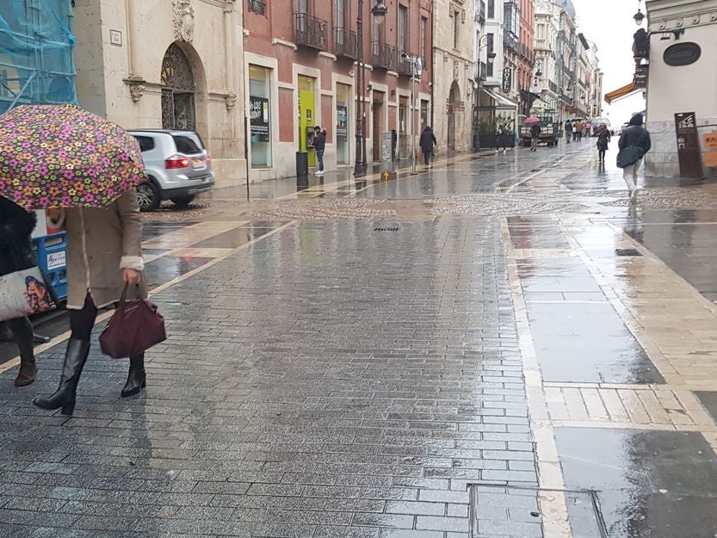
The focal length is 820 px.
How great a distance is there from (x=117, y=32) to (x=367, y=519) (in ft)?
62.5

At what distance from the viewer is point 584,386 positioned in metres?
5.25

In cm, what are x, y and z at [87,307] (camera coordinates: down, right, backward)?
(23, -162, -482)

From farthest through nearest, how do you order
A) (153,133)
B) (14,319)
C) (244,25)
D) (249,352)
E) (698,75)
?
1. (244,25)
2. (698,75)
3. (153,133)
4. (249,352)
5. (14,319)

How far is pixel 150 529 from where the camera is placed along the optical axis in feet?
11.1

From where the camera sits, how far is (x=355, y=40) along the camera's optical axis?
37076 mm

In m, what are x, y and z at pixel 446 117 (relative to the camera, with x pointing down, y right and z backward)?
(-9.72, 5.60, -53.27)

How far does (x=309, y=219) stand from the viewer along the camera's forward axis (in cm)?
1560

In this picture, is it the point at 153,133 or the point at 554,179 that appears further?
the point at 554,179

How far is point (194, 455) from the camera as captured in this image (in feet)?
13.8

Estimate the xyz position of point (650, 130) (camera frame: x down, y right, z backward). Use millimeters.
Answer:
(-3882, 8155, -23622)

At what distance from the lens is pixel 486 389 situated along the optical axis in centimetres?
526

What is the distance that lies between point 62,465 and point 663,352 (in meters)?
4.17

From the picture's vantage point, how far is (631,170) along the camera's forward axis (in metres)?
19.0

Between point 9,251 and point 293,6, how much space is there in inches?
1075

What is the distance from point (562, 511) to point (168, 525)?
169cm

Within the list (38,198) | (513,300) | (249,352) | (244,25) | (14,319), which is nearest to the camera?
(38,198)

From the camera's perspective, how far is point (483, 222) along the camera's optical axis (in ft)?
47.5

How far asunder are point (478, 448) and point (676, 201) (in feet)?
46.2

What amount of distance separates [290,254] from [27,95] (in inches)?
397

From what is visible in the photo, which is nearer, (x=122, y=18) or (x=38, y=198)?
(x=38, y=198)

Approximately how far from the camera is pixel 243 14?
2653 centimetres

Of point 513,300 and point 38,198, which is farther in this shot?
point 513,300
